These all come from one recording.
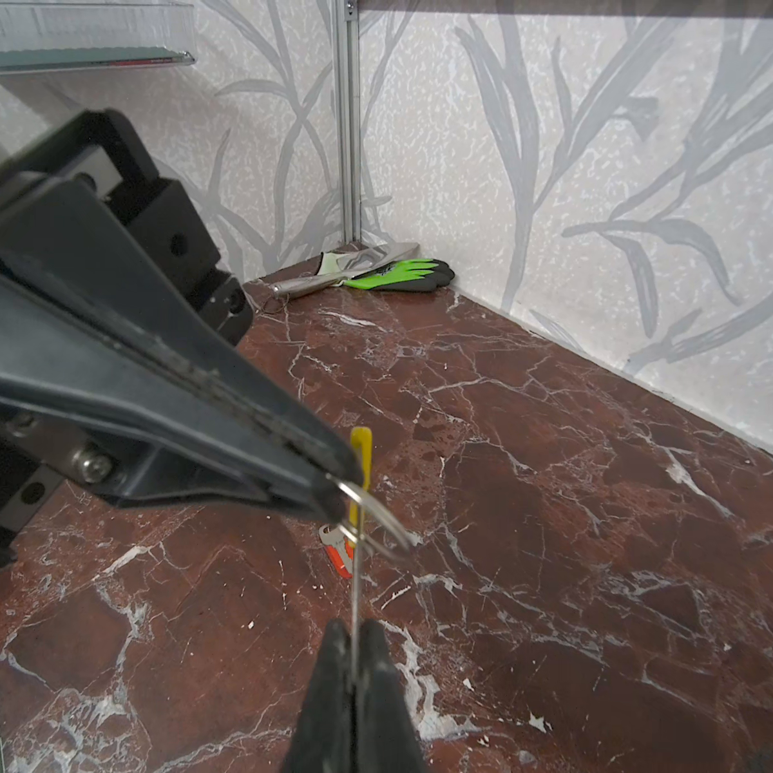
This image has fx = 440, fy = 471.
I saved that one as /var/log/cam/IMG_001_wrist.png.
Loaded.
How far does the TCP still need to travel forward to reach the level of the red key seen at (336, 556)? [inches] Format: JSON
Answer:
{"answer_in": 9.2}
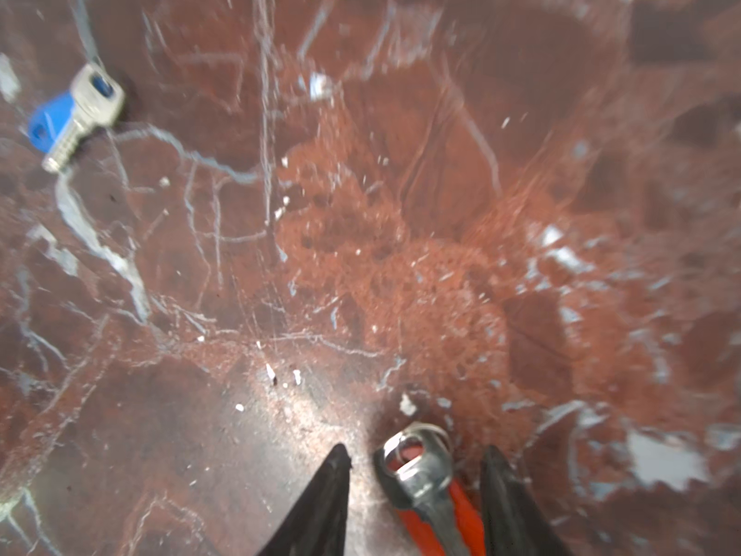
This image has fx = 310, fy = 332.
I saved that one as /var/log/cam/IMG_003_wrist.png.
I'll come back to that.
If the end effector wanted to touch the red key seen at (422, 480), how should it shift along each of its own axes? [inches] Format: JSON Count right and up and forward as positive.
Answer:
{"right_in": 0.2, "up_in": -0.4, "forward_in": 0.0}
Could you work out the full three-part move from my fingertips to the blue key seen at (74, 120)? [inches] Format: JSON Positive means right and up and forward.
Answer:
{"right_in": -6.1, "up_in": 3.3, "forward_in": 4.0}
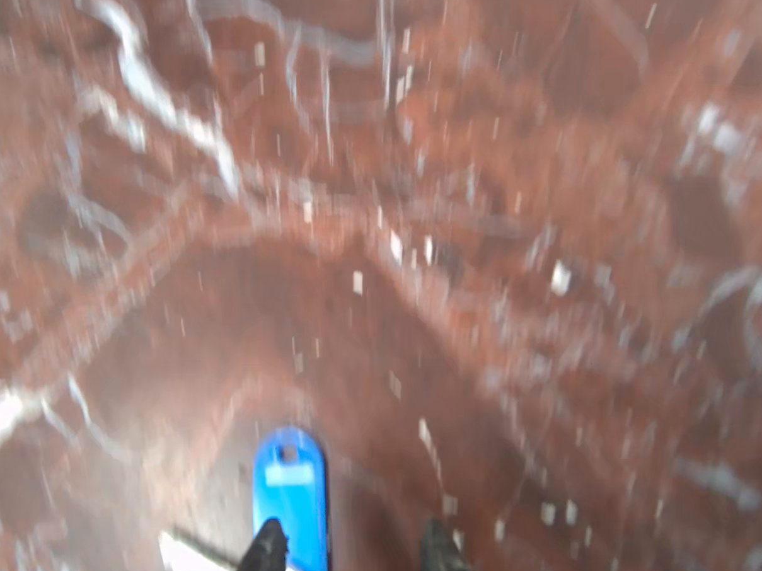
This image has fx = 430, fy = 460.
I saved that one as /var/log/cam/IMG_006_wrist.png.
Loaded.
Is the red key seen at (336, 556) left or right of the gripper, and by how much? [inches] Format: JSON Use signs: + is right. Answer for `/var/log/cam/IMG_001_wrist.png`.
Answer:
{"right_in": -0.3}
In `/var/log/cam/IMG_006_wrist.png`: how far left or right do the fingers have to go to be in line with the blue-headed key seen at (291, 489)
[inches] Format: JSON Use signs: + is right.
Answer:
{"right_in": -0.6}
